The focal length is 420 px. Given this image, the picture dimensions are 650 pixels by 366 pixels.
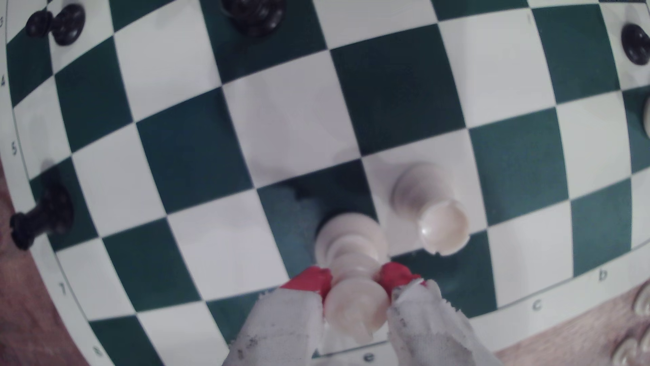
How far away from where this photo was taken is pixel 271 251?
5.56 inches

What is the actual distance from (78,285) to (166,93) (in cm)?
9.9

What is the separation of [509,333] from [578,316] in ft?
0.124

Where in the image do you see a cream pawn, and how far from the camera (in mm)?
(432,211), 104 mm

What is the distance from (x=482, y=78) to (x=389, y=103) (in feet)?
0.105

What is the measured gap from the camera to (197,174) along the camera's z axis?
134 mm

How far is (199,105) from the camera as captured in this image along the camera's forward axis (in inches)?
5.02

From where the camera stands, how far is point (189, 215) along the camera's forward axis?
0.138 meters

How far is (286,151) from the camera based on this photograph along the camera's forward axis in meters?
0.132

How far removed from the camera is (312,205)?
13.7cm

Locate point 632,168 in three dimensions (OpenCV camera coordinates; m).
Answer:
(0.121, -0.010, 0.131)

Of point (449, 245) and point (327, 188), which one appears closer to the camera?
point (449, 245)

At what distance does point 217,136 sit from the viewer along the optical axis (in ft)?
0.428

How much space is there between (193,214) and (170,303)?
0.137 feet

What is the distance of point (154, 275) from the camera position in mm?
145

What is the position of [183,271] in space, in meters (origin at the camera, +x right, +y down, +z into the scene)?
(-0.059, 0.030, 0.144)
